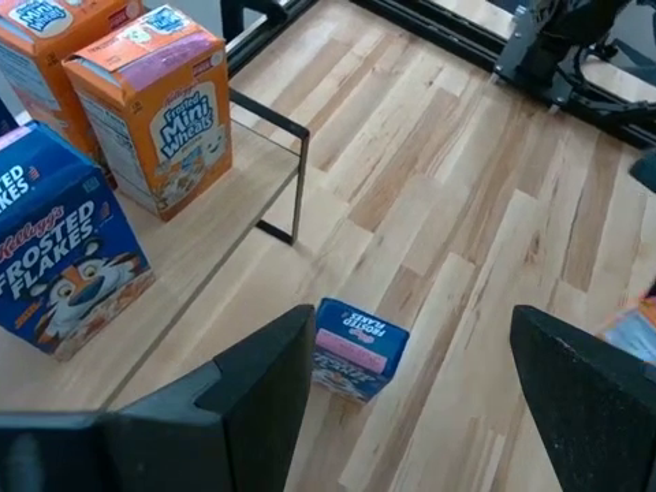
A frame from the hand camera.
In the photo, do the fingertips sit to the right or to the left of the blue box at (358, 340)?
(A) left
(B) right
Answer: B
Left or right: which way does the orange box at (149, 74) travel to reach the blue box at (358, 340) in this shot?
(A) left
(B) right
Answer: B
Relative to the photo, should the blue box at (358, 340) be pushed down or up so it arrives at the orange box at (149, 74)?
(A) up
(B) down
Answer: A
